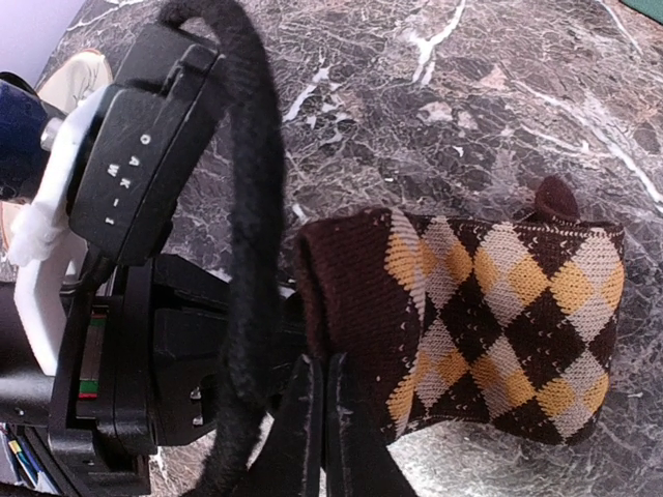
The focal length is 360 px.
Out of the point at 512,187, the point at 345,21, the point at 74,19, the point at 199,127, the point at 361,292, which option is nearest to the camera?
the point at 199,127

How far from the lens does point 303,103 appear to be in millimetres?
179

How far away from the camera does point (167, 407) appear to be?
10.0 centimetres

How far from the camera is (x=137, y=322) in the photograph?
0.093m

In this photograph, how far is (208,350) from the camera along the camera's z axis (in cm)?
9.8

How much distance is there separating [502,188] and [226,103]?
0.126m

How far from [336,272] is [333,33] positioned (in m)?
0.161

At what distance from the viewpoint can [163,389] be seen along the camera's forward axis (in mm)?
93

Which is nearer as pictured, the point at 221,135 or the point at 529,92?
the point at 529,92

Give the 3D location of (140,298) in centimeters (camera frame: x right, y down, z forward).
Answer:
(-5.6, 1.5, 10.0)

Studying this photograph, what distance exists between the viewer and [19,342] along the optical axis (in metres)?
0.079

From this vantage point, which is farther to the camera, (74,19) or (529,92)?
(74,19)

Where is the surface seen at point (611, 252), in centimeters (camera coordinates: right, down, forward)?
(8.4, 0.1, 7.9)

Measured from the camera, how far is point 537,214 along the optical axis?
0.132 meters

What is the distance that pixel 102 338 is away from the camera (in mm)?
86

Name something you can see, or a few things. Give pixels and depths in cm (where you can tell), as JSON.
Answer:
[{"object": "dark blue cup", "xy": [16, 135]}, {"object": "sock", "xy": [508, 311], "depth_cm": 10.1}]

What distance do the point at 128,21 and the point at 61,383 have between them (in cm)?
34.5

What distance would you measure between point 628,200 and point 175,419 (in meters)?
0.207
